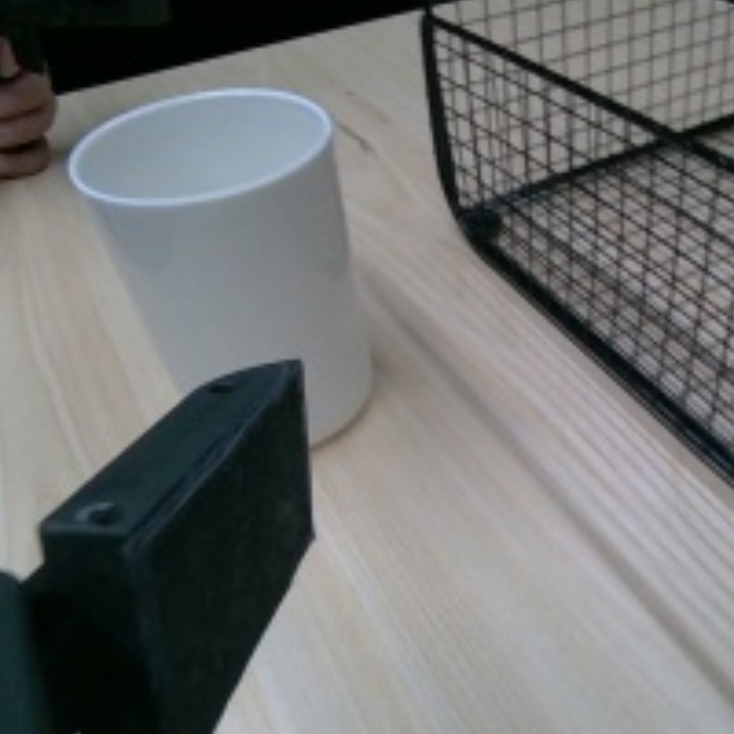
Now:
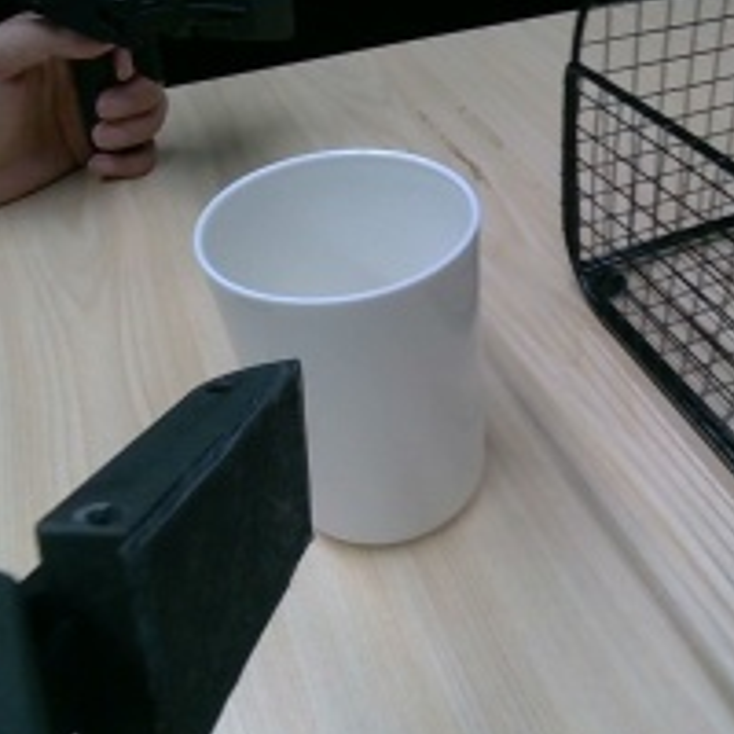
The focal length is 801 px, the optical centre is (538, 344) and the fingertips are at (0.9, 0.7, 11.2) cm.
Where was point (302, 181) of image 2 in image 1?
[171, 121]
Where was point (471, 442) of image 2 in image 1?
[358, 362]
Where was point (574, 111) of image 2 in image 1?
[434, 61]
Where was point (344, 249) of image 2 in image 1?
[201, 167]
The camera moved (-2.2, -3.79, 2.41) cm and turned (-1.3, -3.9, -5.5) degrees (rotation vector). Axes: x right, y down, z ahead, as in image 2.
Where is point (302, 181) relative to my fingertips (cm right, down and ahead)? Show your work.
Same point in image 1: (171, 121)
Lens distortion: small
With the camera's turn undone = (171, 121) rotated by (1.3, 3.9, 5.5) degrees = (256, 77)
Disparity in y = 77 - 181 = -104 px
Pixels from centre = 77 - 344 = -267 px
Depth = (focal length * move down - pixels from centre * move ahead) / disparity = (801 * (-3.79) - (-267) * 2.41) / (-104) = (-3035.79 - (-643.47)) / (-104) = -2392.32 / (-104) = 23.0 cm
Right of the camera = (x - centre x) * depth / focal length = (302 - 538) * 23.0 / 801 = -6.8 cm
Down from the camera = (y - centre y) * depth / focal length = (181 - 344) * 23.0 / 801 = -4.7 cm
From the fingertips = (right, down, depth) - fingertips = (-6.8, -4.7, 23.0) - (0.9, 0.7, 11.2) = (-7.7, -5.4, 11.8) cm
Would closing now pinch that exact spot? no
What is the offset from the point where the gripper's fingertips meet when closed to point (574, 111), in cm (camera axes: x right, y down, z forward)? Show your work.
Same point in image 1: (434, 61)
Lens distortion: small
With the camera's turn undone = (434, 61) rotated by (1.3, 3.9, 5.5) degrees = (517, 36)
Disparity in y = 36 - 111 = -75 px
Pixels from centre = 36 - 344 = -308 px
Depth = (focal length * move down - pixels from centre * move ahead) / disparity = (801 * (-3.79) - (-308) * 2.41) / (-75) = (-3035.79 - (-742.28)) / (-75) = -2293.51 / (-75) = 30.6 cm
Right of the camera = (x - centre x) * depth / focal length = (574 - 538) * 30.6 / 801 = 1.4 cm
Down from the camera = (y - centre y) * depth / focal length = (111 - 344) * 30.6 / 801 = -8.9 cm
From the fingertips = (right, down, depth) - fingertips = (1.4, -8.9, 30.6) - (0.9, 0.7, 11.2) = (0.5, -9.6, 19.4) cm
Would closing now pinch that exact spot? no
